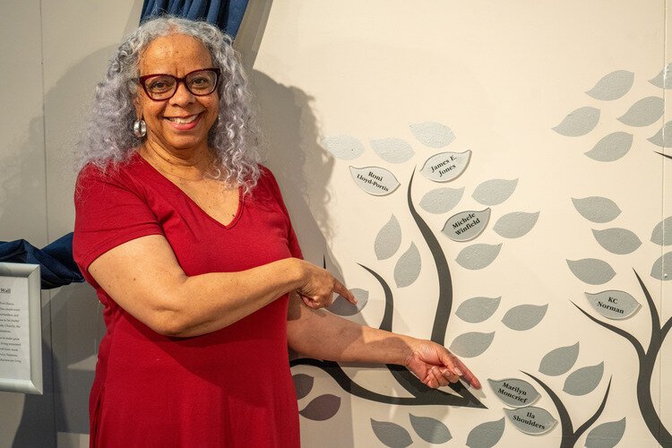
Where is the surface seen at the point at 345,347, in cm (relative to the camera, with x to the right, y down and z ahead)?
(3, 42, 236)

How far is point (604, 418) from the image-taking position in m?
2.35

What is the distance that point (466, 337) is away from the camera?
2.41m

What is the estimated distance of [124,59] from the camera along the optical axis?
79.3 inches

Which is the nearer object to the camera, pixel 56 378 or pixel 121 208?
pixel 121 208

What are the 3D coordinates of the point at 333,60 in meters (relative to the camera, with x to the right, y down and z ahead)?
(-0.01, -0.56, 2.41)

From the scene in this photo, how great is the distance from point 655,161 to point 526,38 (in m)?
0.58

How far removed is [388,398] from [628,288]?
0.90m

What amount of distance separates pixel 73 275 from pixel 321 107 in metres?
1.02

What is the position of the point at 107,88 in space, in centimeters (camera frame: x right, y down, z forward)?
(-66, -39, 202)

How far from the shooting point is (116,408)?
6.22ft

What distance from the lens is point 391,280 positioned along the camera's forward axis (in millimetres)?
2441

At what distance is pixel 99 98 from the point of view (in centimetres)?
205

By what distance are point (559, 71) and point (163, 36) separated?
4.11ft

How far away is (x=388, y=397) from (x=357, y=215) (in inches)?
25.8

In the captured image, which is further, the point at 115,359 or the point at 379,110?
the point at 379,110

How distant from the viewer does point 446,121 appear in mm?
2355

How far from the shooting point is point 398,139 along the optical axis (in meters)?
2.39

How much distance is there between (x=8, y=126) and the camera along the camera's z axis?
8.52 feet

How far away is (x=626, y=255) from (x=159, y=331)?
1509 millimetres

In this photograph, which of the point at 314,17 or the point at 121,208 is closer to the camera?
the point at 121,208
